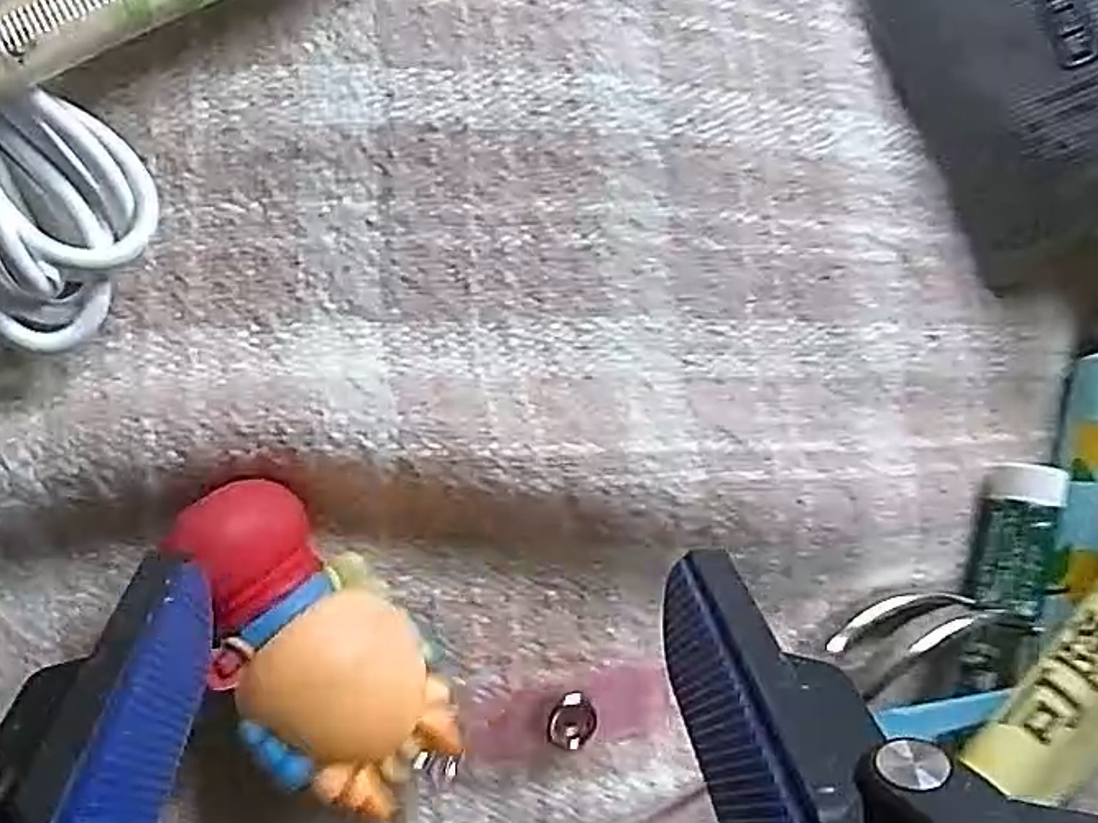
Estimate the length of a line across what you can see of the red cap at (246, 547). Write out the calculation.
Actual size ≈ 1.7 cm
Edge pixels: (212, 492), (278, 599)
Apparent size = sqrt((278 - 212)^2 + (599 - 492)^2) = 126 px
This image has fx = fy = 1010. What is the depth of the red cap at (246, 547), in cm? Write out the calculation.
Distance from the camera = focal length * actual size / apparent size = 1010 * 1.7 / 126 = 13.6 cm
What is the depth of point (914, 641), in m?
0.16
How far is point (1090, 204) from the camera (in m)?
0.17
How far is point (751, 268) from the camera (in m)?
0.16
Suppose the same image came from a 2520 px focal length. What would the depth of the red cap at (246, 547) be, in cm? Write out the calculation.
Distance from the camera = focal length * actual size / apparent size = 2520 * 1.7 / 126 = 34.0 cm
